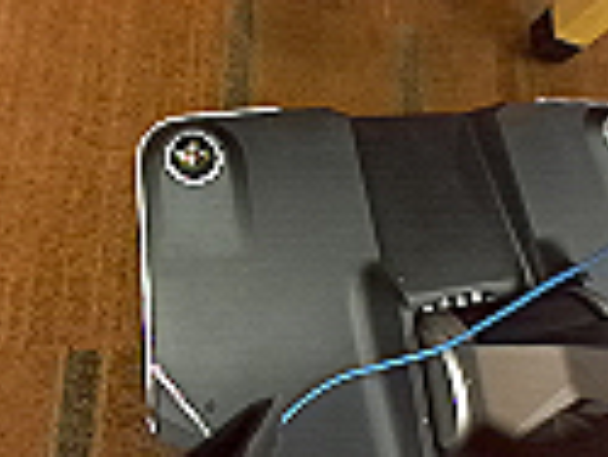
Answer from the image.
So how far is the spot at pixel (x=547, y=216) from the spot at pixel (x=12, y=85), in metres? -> That's roughly 0.798 m.
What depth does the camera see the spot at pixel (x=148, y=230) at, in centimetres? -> I'd say 43.0 cm.
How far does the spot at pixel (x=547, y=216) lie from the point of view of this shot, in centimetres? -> It's roughly 49.5 cm from the lens.
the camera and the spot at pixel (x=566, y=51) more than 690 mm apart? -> Yep
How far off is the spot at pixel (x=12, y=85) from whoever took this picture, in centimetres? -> Roughly 72.5 cm.
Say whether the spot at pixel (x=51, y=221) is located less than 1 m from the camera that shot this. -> Yep
